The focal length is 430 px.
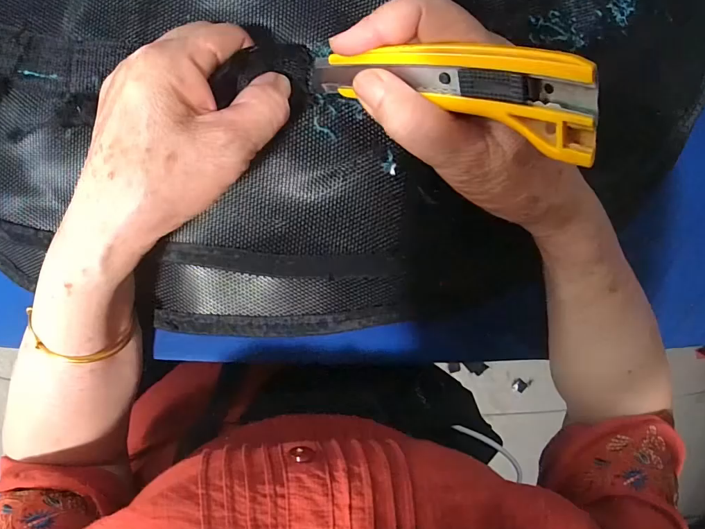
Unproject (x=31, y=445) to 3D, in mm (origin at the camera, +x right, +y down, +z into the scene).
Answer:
(-203, 120, 199)

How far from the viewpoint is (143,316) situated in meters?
0.245

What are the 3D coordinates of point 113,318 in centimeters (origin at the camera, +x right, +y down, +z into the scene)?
(-12.8, 2.9, 20.2)

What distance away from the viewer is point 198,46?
15.6 centimetres

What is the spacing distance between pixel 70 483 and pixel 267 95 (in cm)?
25.3

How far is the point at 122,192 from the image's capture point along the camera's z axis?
149 millimetres

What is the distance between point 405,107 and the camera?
6.69 inches

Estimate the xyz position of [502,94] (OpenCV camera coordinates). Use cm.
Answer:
(6.1, -6.4, 14.6)

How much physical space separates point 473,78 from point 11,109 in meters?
0.243

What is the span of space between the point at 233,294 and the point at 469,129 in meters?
0.161

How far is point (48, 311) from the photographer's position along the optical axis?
16.9 cm

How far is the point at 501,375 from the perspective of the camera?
1.167 meters

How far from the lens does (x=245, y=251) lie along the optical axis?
9.25 inches

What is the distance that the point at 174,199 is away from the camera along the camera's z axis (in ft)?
0.525

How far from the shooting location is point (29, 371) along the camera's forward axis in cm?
18.9
